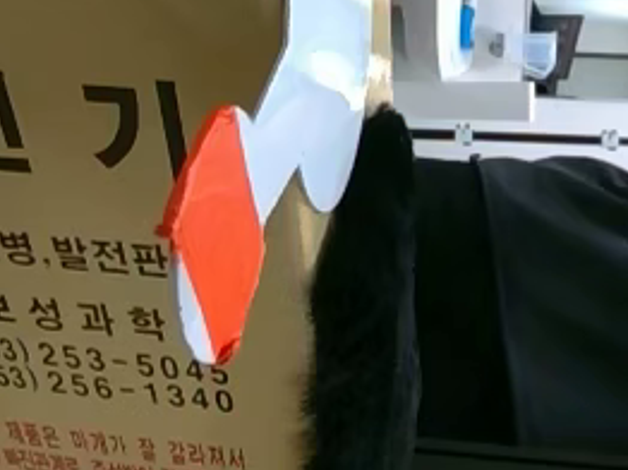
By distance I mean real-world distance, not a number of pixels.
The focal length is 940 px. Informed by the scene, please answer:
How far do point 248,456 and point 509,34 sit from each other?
8.023ft

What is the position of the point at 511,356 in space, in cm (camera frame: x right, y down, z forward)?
(20.4, 12.4, 96.7)

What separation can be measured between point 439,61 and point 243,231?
225.3cm

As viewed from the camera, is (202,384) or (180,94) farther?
(202,384)

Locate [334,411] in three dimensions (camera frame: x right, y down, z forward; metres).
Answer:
(0.004, 0.032, 0.179)

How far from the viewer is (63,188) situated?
16.0cm

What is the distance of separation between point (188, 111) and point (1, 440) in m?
0.10

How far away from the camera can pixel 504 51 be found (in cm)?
250.8

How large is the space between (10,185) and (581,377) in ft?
2.83

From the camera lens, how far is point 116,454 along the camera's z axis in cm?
20.5

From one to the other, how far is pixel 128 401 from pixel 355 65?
81 mm

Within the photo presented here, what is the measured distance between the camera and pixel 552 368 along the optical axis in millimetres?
958

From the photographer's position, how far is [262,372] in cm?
17.7

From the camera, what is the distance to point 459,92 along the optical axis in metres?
2.36

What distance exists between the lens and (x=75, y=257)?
0.558 feet

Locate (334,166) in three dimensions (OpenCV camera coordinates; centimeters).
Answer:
(0.4, -1.2, 16.6)

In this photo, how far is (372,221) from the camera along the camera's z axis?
184 mm

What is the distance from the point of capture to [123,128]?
149mm

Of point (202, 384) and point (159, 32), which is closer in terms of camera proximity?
point (159, 32)

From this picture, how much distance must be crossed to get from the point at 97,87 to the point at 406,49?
227.5 cm
